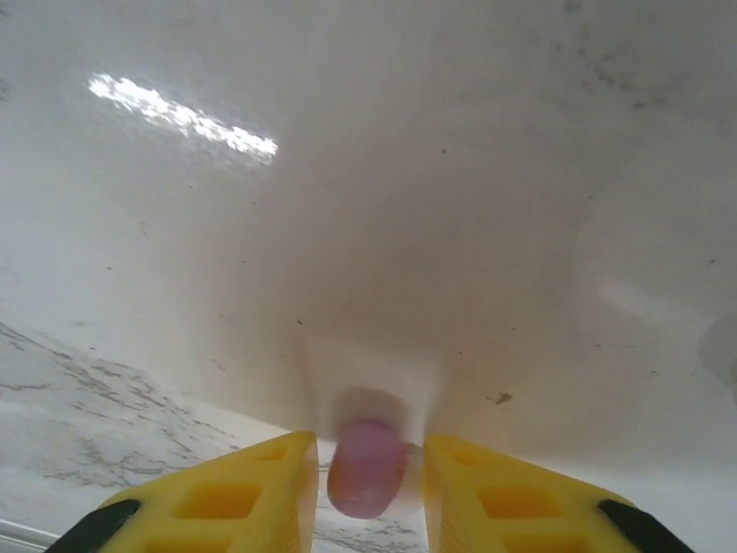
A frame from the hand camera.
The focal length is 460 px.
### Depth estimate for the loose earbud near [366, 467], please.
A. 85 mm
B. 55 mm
A

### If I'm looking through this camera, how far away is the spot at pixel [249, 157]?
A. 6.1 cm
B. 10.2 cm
A

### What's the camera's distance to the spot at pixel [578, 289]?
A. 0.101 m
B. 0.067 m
B

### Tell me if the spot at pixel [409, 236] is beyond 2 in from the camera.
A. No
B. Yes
B

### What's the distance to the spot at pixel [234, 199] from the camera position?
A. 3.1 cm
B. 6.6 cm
B

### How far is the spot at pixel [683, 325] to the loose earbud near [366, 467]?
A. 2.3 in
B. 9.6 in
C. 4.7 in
A

